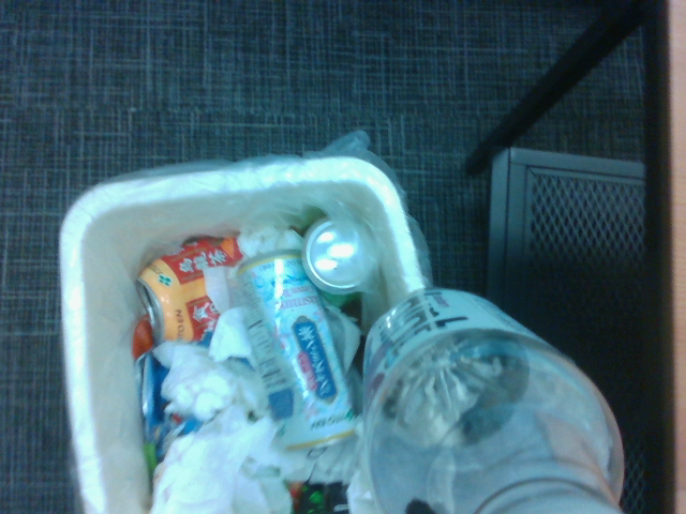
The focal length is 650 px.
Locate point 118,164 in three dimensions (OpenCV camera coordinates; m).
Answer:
(-0.284, -0.109, 0.821)

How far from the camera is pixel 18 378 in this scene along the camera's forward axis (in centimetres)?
77.9

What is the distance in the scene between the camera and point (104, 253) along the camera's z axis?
61.6cm

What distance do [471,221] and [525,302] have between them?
0.12 metres

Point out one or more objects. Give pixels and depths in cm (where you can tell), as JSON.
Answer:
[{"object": "off-white trash bin", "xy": [215, 179], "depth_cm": 60.8}, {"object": "bottle", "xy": [483, 419]}]

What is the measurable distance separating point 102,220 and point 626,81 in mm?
719

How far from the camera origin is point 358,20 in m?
0.87

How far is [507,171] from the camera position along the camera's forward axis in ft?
2.76

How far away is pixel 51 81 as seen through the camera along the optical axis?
0.83m

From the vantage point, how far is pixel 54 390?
780 mm

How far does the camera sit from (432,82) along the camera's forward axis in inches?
34.04

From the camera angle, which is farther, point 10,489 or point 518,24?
point 518,24

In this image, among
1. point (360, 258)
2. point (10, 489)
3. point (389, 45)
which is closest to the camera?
point (360, 258)

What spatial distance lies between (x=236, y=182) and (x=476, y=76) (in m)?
0.42

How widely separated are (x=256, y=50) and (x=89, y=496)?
22.32 inches

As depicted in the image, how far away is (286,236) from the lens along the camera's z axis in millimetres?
687

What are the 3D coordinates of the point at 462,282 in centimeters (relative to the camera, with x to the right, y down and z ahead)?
(15.1, 4.0, 83.1)
